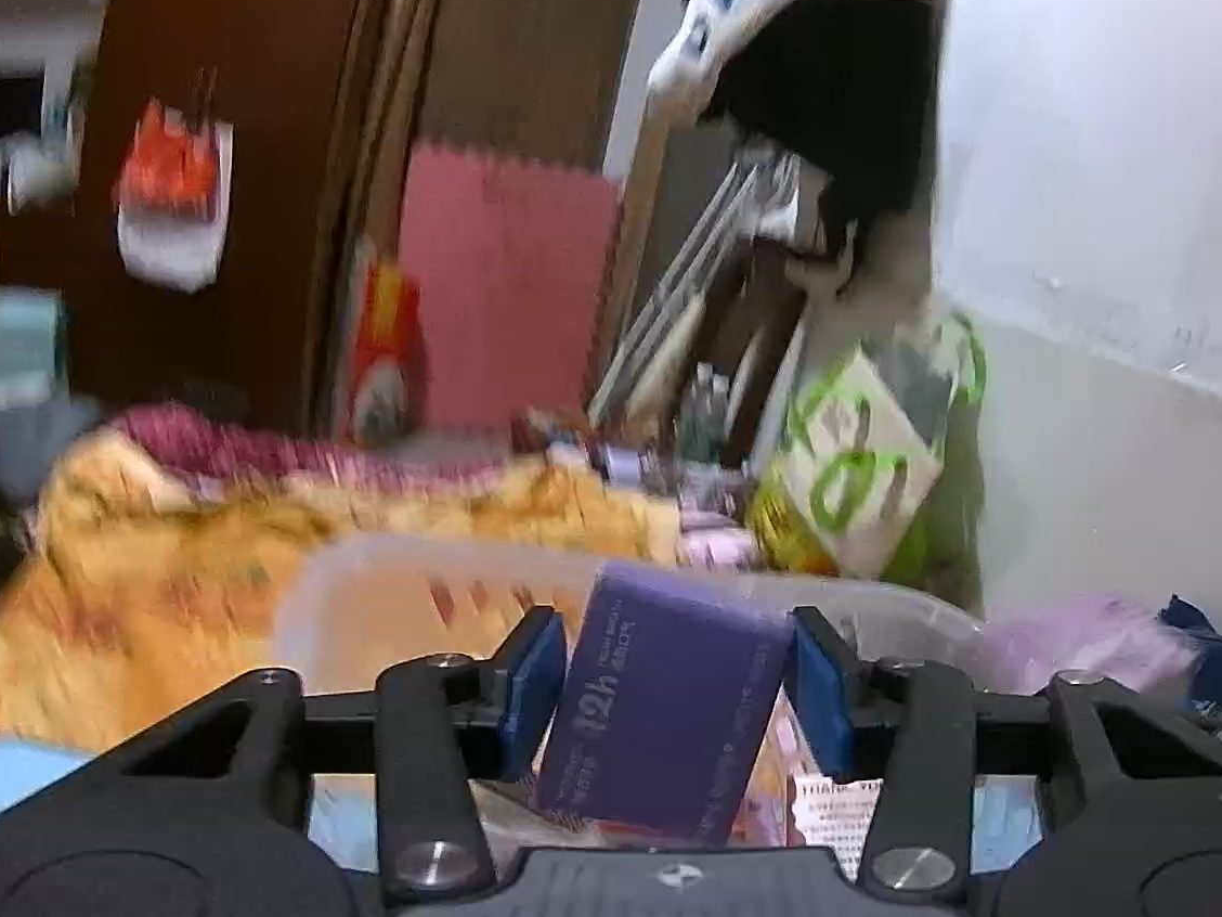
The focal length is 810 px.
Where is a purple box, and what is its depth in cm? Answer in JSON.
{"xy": [674, 667], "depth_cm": 13.3}
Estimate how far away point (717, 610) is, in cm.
13.5
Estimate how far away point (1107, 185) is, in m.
0.876
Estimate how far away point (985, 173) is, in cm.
110.9
